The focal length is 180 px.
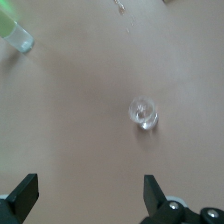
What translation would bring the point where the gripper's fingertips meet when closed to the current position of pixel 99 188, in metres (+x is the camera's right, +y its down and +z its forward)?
(-0.008, 0.100, 0.214)

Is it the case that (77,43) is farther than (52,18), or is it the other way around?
(52,18)

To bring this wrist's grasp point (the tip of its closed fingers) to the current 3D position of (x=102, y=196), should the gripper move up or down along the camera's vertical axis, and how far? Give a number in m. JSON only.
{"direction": "down", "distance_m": 0.113}

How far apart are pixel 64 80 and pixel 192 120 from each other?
1.165ft

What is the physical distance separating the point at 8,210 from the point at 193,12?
51.4 centimetres

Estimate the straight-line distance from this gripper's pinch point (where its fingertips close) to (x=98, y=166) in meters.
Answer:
0.239

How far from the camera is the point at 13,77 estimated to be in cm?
62.2

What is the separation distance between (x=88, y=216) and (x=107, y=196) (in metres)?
0.058

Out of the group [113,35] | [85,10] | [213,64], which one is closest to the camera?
[213,64]

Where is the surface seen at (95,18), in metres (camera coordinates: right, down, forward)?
(-0.050, -0.291, 0.561)

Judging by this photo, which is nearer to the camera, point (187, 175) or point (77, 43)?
point (187, 175)

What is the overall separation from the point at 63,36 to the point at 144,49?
0.962ft

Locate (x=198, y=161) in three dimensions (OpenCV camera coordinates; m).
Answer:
(0.155, 0.088, 0.327)

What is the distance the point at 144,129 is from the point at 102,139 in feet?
0.320

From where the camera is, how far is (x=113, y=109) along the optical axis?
42.9cm

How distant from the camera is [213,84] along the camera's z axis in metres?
0.363

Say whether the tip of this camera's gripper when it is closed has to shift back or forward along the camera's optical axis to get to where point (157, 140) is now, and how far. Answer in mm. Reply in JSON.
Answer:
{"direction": "forward", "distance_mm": 203}

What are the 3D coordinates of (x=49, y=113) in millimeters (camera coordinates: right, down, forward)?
(-177, 3, 502)

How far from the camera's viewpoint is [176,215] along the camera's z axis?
97mm

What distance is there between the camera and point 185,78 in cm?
38.9

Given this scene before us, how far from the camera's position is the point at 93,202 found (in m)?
0.371

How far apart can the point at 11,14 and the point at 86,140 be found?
733mm

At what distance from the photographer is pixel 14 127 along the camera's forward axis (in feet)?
1.759

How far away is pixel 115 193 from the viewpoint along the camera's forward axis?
36.1cm

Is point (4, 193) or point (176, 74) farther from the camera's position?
point (4, 193)

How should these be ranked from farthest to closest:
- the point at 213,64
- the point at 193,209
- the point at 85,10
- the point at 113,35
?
the point at 85,10, the point at 113,35, the point at 213,64, the point at 193,209

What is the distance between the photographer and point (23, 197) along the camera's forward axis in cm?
11.8
